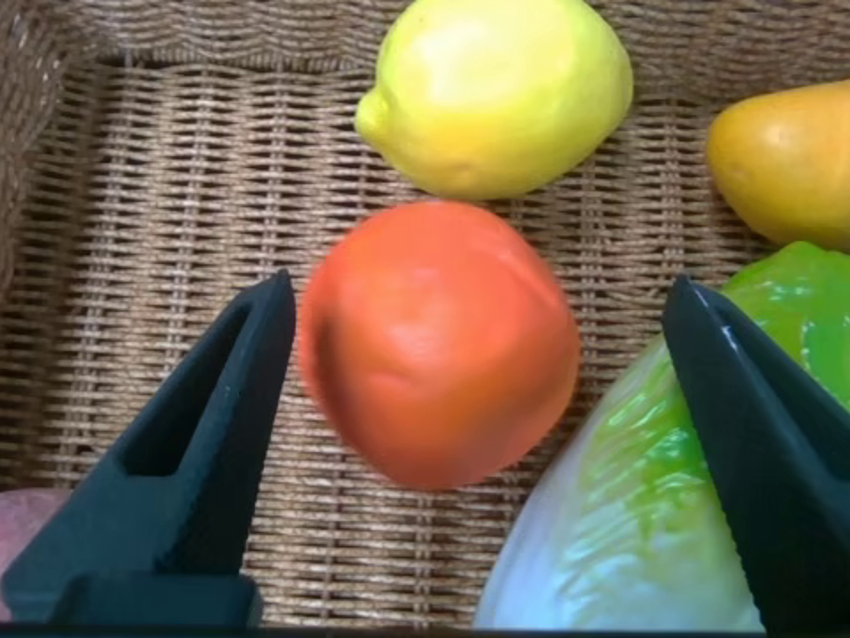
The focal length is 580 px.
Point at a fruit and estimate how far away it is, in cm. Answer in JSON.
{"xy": [496, 100], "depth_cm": 16.0}
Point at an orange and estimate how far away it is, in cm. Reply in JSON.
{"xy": [441, 342], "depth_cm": 12.5}
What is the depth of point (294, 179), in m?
0.216
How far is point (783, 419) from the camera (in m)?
0.091
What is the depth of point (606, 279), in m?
0.211
